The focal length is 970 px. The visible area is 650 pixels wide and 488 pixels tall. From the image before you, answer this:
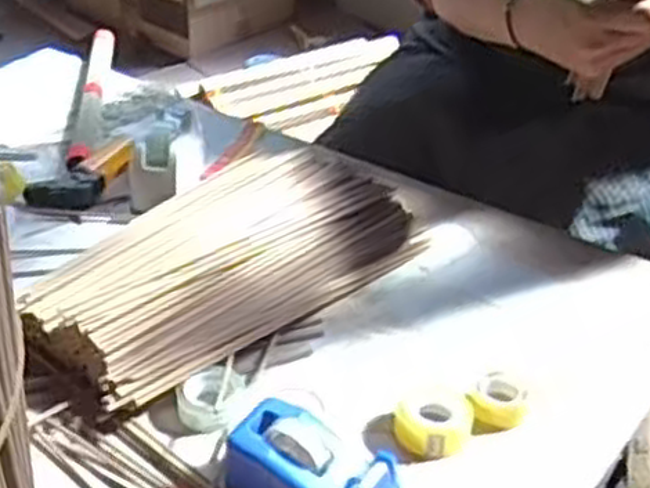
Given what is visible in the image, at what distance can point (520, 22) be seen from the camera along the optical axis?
78.7cm

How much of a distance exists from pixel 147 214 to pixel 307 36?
1.41 metres

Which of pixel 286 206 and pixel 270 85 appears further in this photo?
pixel 270 85

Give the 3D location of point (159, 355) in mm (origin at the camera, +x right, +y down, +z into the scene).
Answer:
(-112, 76, 646)

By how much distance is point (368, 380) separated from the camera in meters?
0.67

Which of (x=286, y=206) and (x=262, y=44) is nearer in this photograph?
(x=286, y=206)

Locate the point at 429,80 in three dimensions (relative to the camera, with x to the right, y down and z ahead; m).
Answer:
(0.102, -0.162, 0.984)

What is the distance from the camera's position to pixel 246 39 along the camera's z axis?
2.15m

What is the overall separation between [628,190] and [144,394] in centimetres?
54.1

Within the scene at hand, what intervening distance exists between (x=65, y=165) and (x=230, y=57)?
1261mm

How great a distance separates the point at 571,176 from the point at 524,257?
138 mm

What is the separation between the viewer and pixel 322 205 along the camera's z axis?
31.29 inches

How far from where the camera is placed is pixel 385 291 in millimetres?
769

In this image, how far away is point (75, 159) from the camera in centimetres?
89.7

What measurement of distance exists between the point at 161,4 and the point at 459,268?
1.51 m

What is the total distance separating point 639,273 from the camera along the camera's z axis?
0.79 metres

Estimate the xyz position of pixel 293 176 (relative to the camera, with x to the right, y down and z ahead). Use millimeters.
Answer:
(-28, -59, 850)

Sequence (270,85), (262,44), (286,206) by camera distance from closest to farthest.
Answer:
(286,206), (270,85), (262,44)

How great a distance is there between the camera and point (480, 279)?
786 millimetres

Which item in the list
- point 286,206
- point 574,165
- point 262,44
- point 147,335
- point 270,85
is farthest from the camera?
point 262,44

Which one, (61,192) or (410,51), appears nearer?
(61,192)

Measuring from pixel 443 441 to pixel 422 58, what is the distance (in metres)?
0.53

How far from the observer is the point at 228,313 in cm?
69.1
